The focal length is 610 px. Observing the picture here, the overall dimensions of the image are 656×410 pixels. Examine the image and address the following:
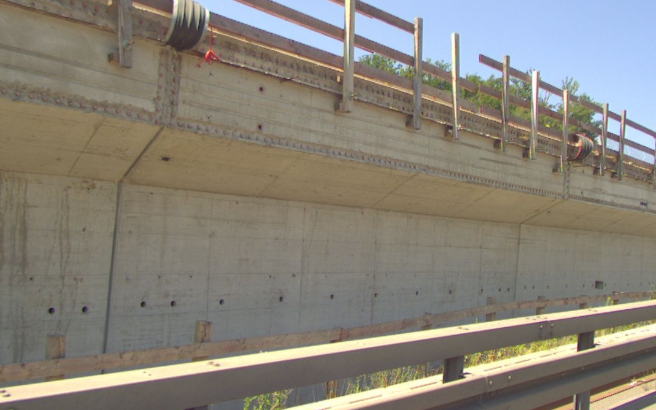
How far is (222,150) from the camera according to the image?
297 inches

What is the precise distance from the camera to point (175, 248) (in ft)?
26.1

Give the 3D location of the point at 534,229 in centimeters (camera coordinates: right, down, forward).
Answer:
(494, 60, 1490)

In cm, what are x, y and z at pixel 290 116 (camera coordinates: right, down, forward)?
(-50, -110, 801)

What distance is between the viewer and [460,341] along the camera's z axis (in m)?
12.6

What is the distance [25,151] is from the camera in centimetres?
633

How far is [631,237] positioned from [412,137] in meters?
12.7

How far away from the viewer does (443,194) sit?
11.4 meters

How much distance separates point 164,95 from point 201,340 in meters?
3.31

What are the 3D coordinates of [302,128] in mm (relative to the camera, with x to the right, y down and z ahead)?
(-349, -974, 8172)

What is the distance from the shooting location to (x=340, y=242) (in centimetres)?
1017

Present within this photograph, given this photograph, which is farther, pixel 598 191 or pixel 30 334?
pixel 598 191

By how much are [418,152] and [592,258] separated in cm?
970

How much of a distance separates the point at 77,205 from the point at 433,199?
6.52 m

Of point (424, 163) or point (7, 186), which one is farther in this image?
point (424, 163)

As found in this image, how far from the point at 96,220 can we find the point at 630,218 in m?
15.5

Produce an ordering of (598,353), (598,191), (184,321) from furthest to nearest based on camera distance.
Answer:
(598,191) → (598,353) → (184,321)

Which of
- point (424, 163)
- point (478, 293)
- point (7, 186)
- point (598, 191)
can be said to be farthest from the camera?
point (598, 191)

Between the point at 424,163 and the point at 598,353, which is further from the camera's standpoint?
the point at 424,163

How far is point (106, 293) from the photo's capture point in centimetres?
724

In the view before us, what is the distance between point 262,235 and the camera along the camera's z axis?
8.98 m

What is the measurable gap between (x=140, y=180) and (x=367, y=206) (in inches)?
170

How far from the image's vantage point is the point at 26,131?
6040mm
